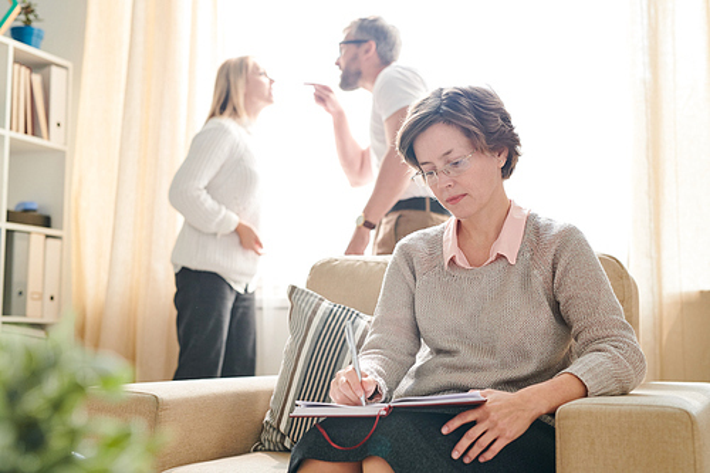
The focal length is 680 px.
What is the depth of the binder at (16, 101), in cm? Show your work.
Edges: (17, 63), (17, 132)
Real size ≈ 31.0 cm
Size in the image = 132 - 63 = 69 px
Distance = focal length × real size / size in the image = 680 × 31.0 / 69 = 305.5 cm
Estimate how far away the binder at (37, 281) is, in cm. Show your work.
Edges: (37, 233), (34, 318)
Real size ≈ 38.3 cm
Size in the image = √((37 - 34)² + (318 - 233)²) = 85 px
Distance = focal length × real size / size in the image = 680 × 38.3 / 85 = 306.4 cm
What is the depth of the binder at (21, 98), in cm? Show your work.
Edges: (21, 64), (23, 133)
Real size ≈ 31.0 cm
Size in the image = √((23 - 21)² + (133 - 64)²) = 69 px
Distance = focal length × real size / size in the image = 680 × 31.0 / 69 = 305.5 cm
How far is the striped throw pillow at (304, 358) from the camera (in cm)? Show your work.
Edges: (309, 289), (271, 451)
Real size ≈ 36.3 cm
Size in the image = √((309 - 271)² + (451 - 289)²) = 166 px
Distance = focal length × real size / size in the image = 680 × 36.3 / 166 = 148.7 cm
